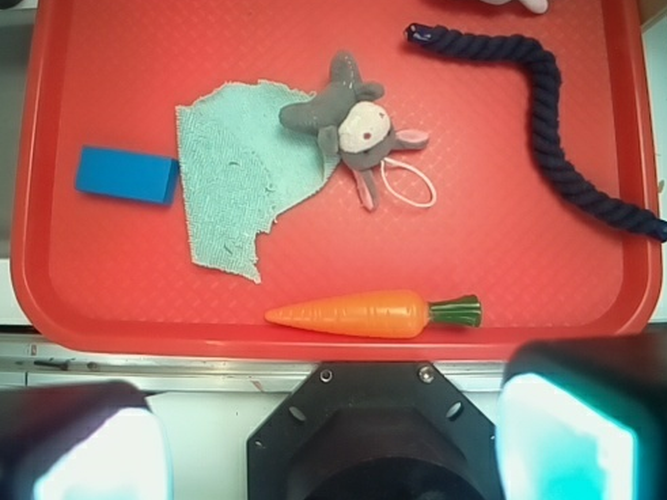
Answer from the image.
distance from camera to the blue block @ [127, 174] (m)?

0.272 meters or so.

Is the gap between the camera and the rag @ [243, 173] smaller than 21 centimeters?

No

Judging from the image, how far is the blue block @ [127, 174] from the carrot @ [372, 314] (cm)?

Around 17.2 centimeters, point to point.

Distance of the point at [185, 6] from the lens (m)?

About 0.284 meters.

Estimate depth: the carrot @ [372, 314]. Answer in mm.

257 millimeters.

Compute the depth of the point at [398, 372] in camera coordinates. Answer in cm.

Around 26.0 centimeters.

